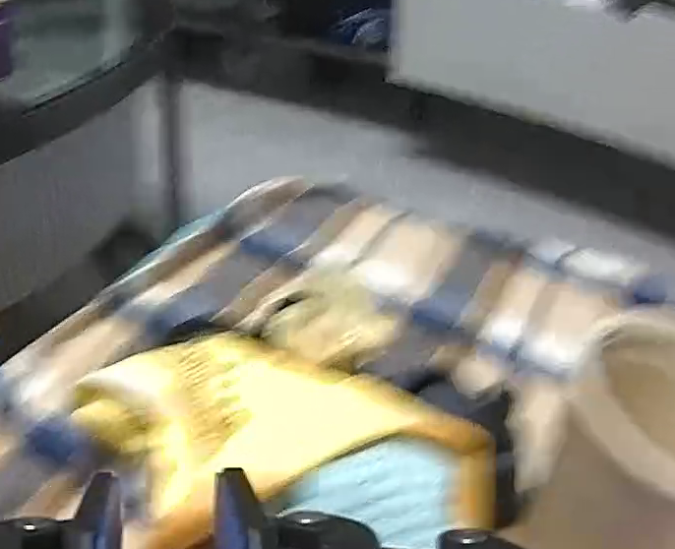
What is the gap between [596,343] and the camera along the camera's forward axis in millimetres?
236

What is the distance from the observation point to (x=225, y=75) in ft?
5.444

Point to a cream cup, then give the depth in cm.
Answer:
(674,419), 25.1 cm

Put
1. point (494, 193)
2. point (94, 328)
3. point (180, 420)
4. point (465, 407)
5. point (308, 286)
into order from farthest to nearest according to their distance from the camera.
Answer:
point (494, 193)
point (94, 328)
point (308, 286)
point (465, 407)
point (180, 420)

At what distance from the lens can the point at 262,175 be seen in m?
1.336

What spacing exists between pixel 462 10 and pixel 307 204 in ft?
2.545

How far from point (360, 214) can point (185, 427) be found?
0.875 feet

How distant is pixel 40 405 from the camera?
318 mm

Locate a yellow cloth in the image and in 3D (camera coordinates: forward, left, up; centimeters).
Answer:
(261, 399), at (23.8, 2.5, -4.1)

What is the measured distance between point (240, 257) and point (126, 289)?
7.8cm

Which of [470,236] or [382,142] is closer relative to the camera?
[470,236]

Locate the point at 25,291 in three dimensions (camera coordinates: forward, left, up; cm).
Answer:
(61.3, 27.7, -1.4)

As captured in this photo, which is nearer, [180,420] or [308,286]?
[180,420]

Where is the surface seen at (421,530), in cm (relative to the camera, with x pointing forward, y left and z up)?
(21.1, -2.8, -7.6)

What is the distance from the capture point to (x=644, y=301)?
0.430m

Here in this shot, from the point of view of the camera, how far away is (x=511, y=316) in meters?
0.416

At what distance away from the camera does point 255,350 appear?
0.285 metres

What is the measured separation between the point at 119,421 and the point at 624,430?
0.612ft

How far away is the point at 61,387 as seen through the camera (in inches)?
13.00
